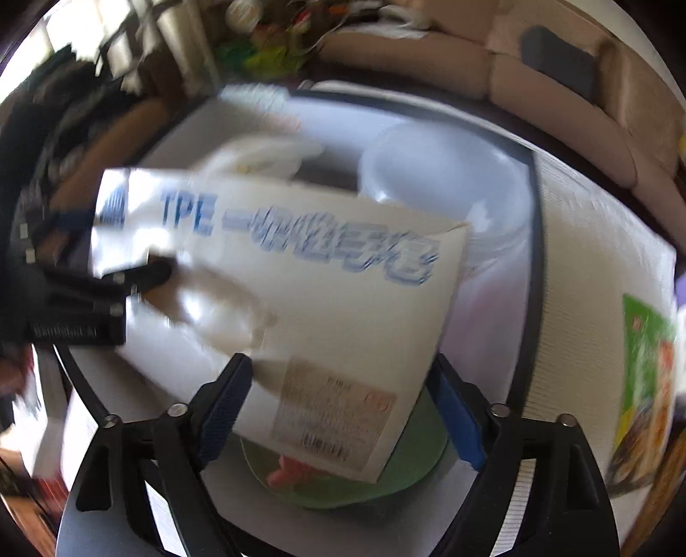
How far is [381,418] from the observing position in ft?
0.327

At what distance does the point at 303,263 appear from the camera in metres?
0.106

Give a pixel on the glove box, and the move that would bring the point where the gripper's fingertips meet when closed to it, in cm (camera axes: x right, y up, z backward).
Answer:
(325,300), offset (-0.6, 3.0, 2.6)

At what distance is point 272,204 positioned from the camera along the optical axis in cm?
10.8

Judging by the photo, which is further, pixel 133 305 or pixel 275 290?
pixel 133 305

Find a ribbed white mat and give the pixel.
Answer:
(600, 278)

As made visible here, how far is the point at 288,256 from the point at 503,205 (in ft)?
0.424

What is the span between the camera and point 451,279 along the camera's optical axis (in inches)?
3.59

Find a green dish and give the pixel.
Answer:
(343,492)

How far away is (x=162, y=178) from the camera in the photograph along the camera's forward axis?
0.404ft

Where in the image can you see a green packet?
[643,385]

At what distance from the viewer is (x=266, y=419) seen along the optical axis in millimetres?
115

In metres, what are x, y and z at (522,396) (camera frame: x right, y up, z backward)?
(0.080, -0.049, -0.086)

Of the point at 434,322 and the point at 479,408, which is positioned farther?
the point at 434,322

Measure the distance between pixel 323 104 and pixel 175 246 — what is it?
0.166m

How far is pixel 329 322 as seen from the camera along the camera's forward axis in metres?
0.103

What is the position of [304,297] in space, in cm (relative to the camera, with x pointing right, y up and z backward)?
(-1.3, -0.5, -10.6)

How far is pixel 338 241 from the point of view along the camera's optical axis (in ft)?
0.332

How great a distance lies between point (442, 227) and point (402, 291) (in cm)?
2.8

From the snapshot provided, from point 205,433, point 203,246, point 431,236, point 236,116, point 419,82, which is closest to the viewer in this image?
point 205,433

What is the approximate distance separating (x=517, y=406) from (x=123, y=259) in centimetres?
24.5
